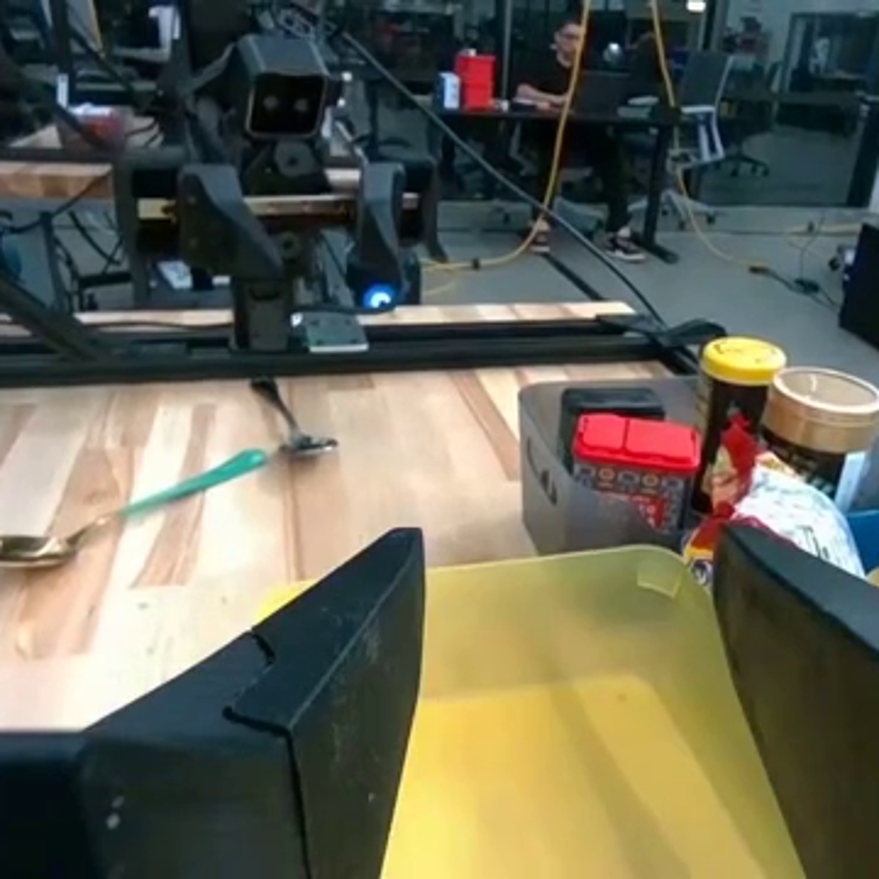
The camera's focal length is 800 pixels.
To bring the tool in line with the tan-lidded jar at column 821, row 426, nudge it right.
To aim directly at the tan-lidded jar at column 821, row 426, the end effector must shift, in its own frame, down.
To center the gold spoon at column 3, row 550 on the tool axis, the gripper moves 27.9 cm left and 14.6 cm down.
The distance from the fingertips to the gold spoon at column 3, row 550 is 41.8 cm.
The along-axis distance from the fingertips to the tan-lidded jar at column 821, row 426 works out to 29.1 cm.
